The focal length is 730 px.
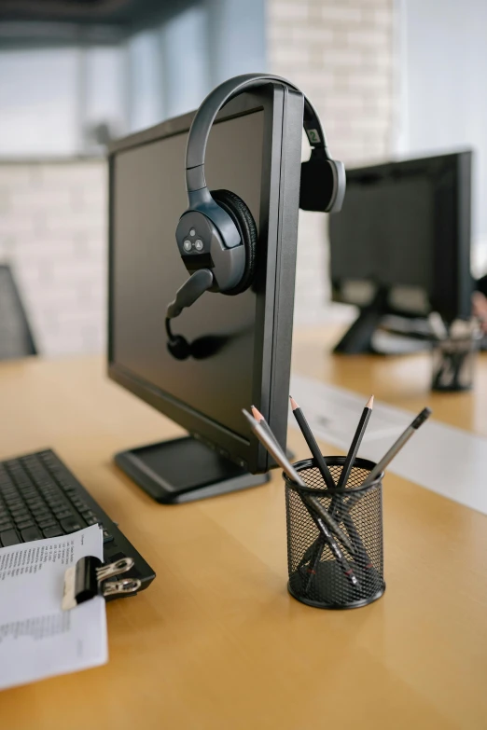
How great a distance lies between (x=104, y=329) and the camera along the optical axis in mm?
3117

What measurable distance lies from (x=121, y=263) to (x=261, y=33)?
233 cm

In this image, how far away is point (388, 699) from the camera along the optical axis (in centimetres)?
52

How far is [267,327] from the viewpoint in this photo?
0.74 m

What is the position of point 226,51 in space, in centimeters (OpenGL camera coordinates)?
(-7, 132, -307)

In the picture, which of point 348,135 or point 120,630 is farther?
point 348,135

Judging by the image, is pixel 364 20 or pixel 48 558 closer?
pixel 48 558

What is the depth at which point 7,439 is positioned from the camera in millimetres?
1226

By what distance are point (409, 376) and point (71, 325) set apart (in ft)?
6.06

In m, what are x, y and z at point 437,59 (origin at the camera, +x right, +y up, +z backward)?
(0.94, 1.49, -3.55)

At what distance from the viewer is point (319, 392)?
4.76ft

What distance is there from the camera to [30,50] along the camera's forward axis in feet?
9.06

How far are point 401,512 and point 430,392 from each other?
2.02ft

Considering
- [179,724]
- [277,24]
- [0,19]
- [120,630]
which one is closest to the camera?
[179,724]

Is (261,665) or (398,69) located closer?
(261,665)

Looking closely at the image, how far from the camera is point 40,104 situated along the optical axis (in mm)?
2805

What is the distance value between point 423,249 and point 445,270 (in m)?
0.08

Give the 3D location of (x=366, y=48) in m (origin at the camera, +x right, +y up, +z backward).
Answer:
(0.59, 1.51, -3.48)

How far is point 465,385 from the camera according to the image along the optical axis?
1416 mm

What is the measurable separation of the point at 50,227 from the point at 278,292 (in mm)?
2415

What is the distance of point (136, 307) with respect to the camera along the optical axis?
1.11 metres

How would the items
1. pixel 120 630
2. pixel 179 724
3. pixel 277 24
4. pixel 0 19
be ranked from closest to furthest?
1. pixel 179 724
2. pixel 120 630
3. pixel 0 19
4. pixel 277 24

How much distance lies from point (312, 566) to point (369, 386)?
0.89 meters
